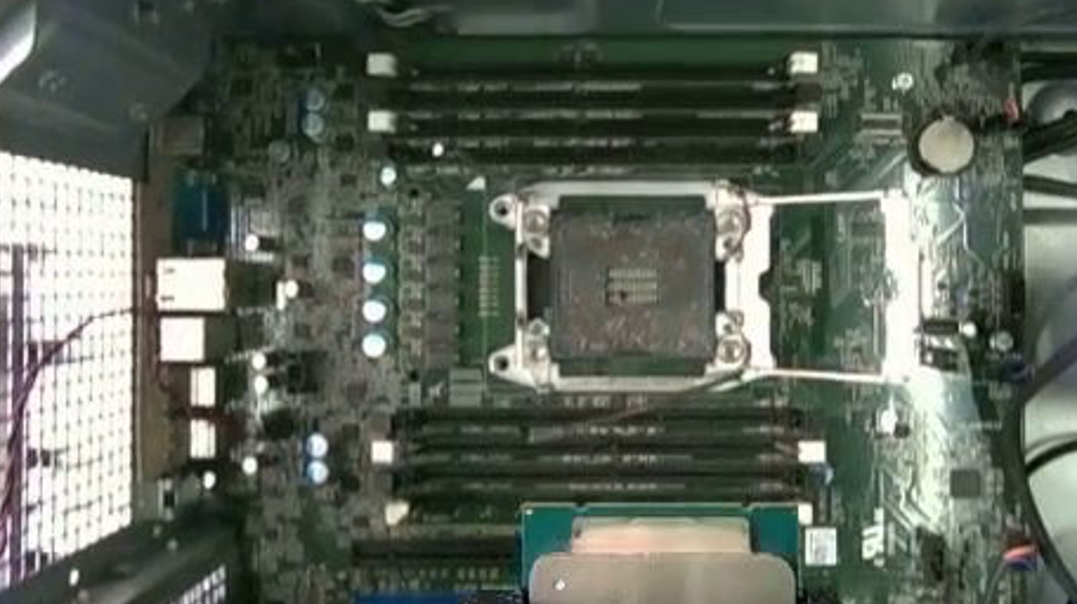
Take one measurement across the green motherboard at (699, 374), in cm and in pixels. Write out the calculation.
Physical span ~ 27.5 cm
Opposite edges: (250, 371), (1010, 377)
Span in pixels = sqrt((1010 - 250)**2 + (377 - 371)**2) = 760 px
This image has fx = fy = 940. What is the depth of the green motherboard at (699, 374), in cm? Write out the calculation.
Depth = focal length * physical span / span in pixels = 940 * 27.5 / 760 = 34.0 cm
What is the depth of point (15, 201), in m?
0.243
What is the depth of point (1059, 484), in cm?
35.2
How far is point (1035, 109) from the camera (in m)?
0.361
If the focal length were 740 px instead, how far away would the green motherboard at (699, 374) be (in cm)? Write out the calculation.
Depth = focal length * physical span / span in pixels = 740 * 27.5 / 760 = 26.8 cm
